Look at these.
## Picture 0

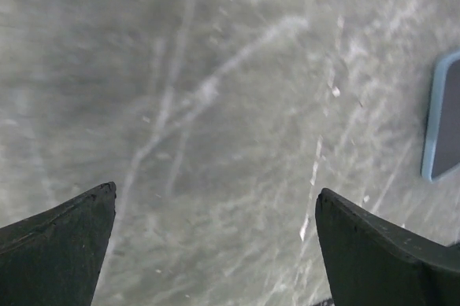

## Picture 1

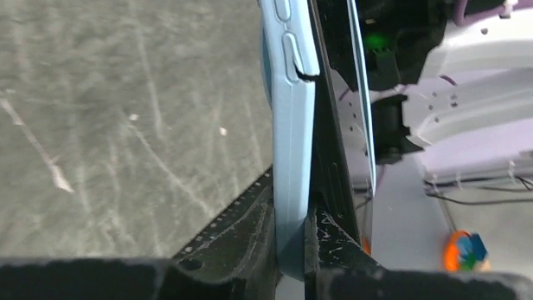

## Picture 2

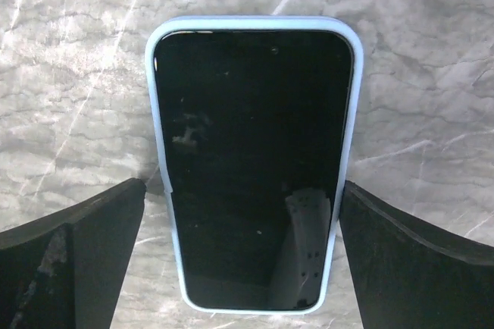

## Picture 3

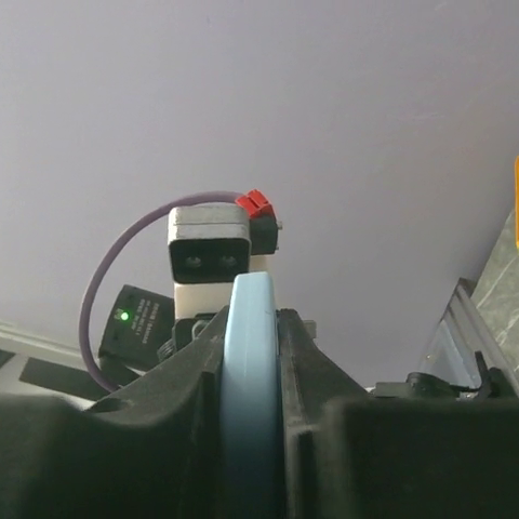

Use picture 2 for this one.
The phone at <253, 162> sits 2.0 cm from the gripper's fingertips.
